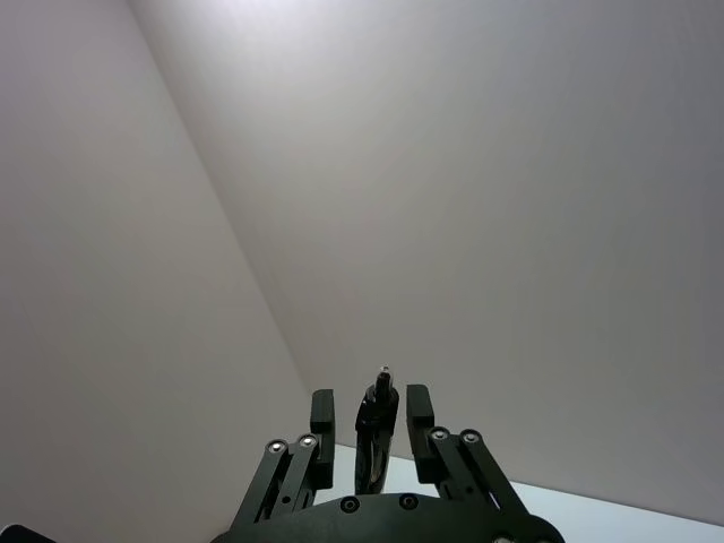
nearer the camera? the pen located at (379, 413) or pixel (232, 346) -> The pen located at (379, 413).
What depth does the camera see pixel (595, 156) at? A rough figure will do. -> Approximately 42 cm.
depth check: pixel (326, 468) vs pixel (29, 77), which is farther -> Pixel (29, 77).
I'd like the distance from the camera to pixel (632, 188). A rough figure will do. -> Approximately 41 cm.
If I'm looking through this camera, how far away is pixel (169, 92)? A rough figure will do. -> Approximately 80 cm.
